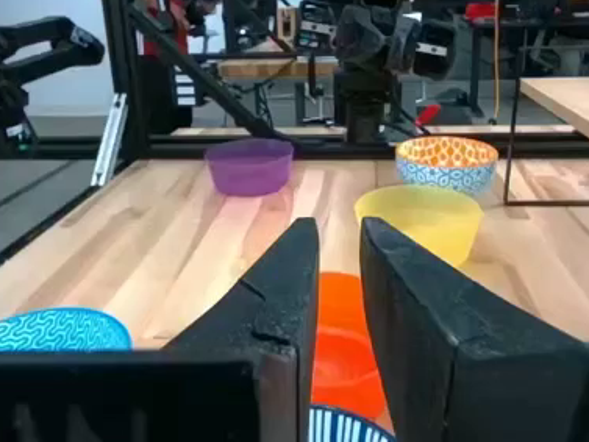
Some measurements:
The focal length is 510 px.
Q: Estimate how much forward motion is left before the fingertips draw level with the patterned bowl at <64, 330>. (in mm)
A: 156 mm
Q: Along the approach direction, how far is the orange bowl at <346, 389> past the fingertips (mm)?
A: 123 mm
Q: lateral offset of the patterned bowl at <64, 330> from the gripper fingers (mm)?
A: Left 153 mm
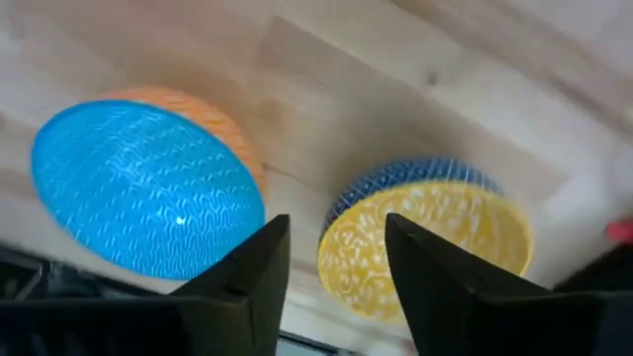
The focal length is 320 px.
Q: Estimate how much forward motion is left before the fingertips draw level with the speckled yellow bowl at <460, 211>. (in mm)
A: 45 mm
Q: Along the approach direction, how far is the patterned bowl at <165, 98> past the fingertips (mm)?
A: 54 mm
Q: lateral offset of the speckled yellow bowl at <460, 211> from the gripper fingers (mm)?
A: Right 60 mm
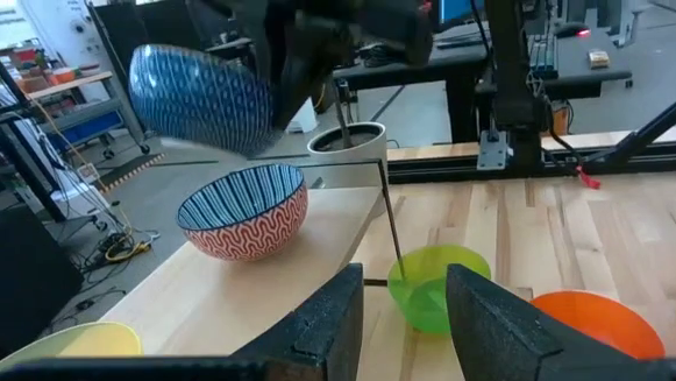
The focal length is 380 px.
Q: Estimate how much forward motion is left before the fingertips draw level with the patterned bowl at <253, 232>. (in mm)
A: 184 mm
Q: Along the approach direction, how far is the orange bowl at <585, 310> past the fingertips (mm)?
A: 217 mm
Q: lateral offset of the patterned bowl at <253, 232> from the gripper fingers (mm)?
A: Left 106 mm
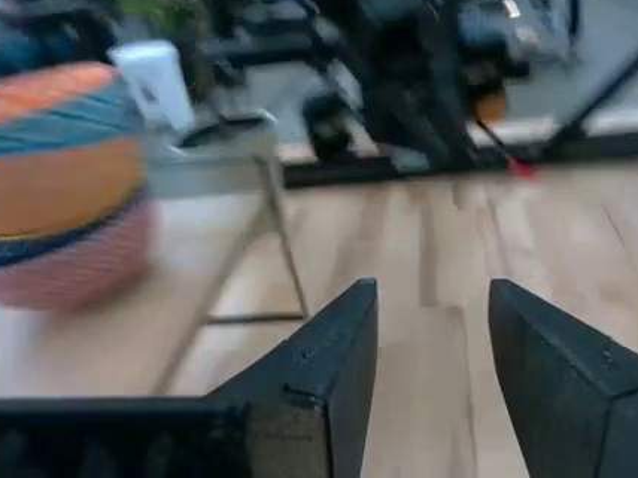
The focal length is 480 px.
Q: Estimate how much forward motion is left before the fingertips draw level with the patterned bowl at <60, 282>. (in mm)
A: 150 mm
Q: lateral offset of the patterned bowl at <60, 282> from the gripper fingers (mm)?
A: Left 202 mm
